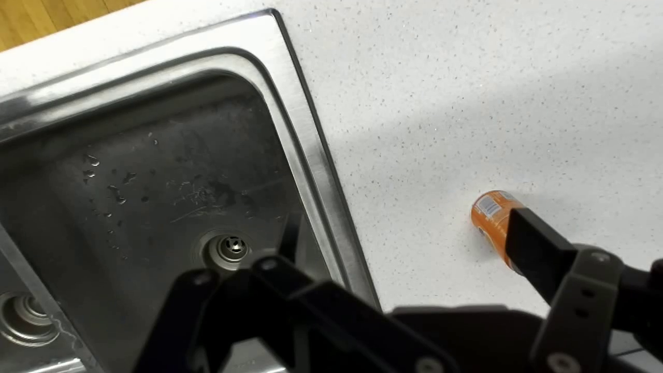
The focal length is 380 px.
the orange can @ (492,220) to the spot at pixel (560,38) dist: 206 mm
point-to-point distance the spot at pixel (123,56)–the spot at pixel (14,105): 132 mm
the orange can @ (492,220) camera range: 423 mm
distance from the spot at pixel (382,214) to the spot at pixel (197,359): 396 mm
